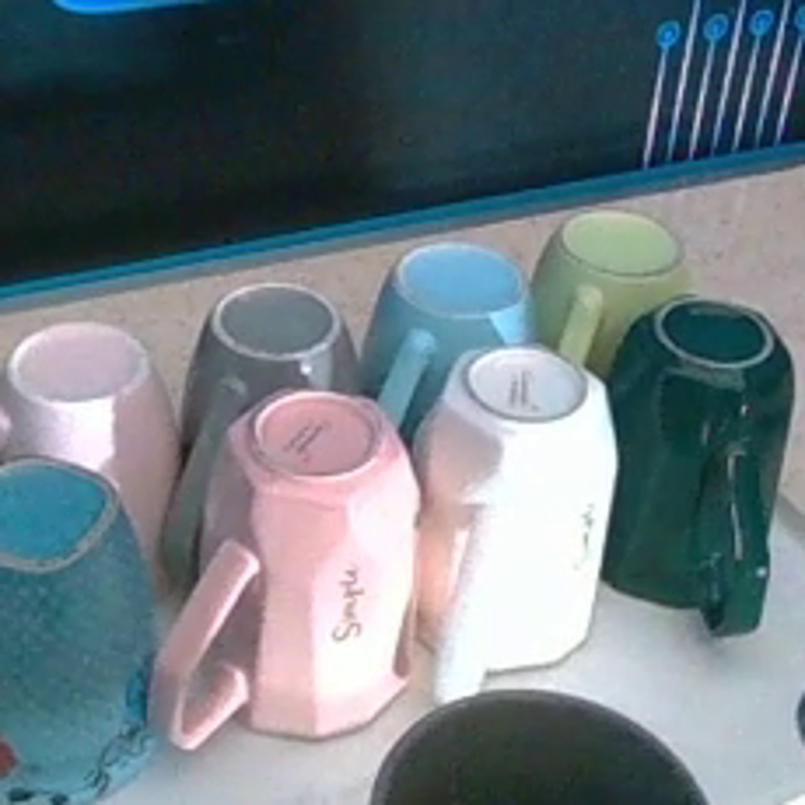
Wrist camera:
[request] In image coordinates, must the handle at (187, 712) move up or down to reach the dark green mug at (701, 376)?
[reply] up
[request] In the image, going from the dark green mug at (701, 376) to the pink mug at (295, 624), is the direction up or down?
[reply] down
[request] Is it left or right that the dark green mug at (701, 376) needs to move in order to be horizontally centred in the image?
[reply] left
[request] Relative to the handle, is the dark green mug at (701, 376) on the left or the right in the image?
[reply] right
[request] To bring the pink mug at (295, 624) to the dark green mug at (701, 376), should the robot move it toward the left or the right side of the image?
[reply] right
